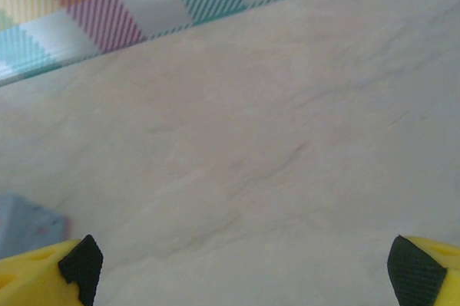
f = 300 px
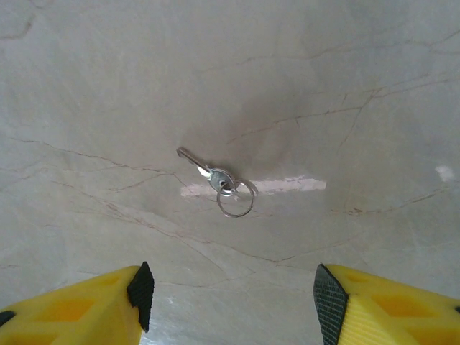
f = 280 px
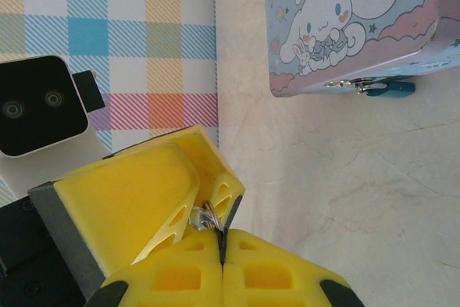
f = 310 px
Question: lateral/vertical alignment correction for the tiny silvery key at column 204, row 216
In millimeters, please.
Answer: Left by 6mm, then up by 6mm

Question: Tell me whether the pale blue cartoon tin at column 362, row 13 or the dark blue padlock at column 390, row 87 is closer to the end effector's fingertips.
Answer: The pale blue cartoon tin

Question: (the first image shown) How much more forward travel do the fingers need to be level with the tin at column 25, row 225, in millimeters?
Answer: Roughly 151mm

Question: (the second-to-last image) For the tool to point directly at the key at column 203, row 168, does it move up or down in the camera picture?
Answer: Up

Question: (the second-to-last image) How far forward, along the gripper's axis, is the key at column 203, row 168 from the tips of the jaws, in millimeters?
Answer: Roughly 42mm

